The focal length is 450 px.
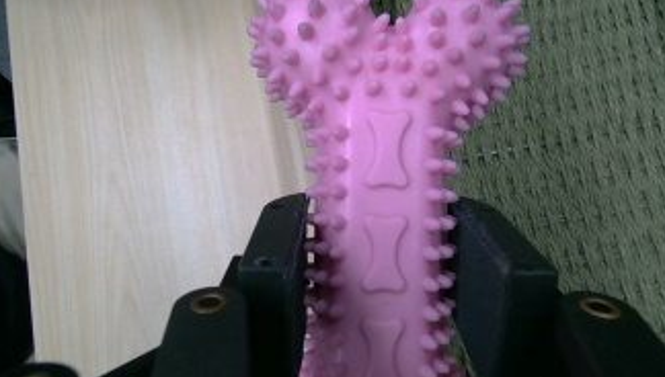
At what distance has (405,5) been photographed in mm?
323

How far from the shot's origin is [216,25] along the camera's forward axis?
339mm

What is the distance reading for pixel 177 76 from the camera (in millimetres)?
333

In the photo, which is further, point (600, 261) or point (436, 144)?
point (600, 261)

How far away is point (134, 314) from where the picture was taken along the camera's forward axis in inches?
11.71

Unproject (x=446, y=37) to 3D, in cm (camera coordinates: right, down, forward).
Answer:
(2.0, -2.6, 7.7)

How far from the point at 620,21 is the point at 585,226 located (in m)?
0.146

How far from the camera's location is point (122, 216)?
0.314 meters

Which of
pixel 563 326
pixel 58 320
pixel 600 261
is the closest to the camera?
pixel 563 326

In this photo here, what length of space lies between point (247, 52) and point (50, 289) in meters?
0.219

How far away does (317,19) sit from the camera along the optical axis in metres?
0.077

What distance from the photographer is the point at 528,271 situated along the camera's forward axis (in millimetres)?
66

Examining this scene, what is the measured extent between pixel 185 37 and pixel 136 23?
44mm

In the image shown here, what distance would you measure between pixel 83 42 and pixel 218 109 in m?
0.128

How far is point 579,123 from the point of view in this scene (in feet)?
0.961

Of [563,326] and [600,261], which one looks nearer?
[563,326]

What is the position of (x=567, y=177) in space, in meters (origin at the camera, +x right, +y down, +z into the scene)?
(0.151, -0.007, 0.287)

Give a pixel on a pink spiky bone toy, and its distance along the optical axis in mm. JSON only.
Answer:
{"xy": [388, 205], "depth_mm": 76}
